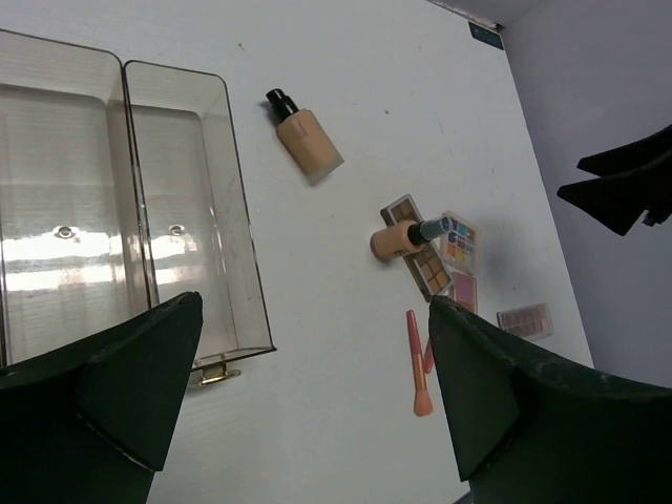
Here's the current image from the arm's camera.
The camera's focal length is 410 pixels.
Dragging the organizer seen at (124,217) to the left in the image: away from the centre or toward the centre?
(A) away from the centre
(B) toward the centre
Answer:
(A)
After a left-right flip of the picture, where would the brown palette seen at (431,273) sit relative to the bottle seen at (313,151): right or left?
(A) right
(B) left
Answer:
(B)
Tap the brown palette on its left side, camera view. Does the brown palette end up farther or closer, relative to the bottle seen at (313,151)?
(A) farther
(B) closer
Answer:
(A)
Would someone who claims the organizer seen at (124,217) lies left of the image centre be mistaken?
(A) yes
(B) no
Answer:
(B)
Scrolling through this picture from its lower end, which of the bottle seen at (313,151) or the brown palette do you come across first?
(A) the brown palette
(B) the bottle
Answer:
(A)
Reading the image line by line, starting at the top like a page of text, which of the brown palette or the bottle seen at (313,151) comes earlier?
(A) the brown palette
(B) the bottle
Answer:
(B)
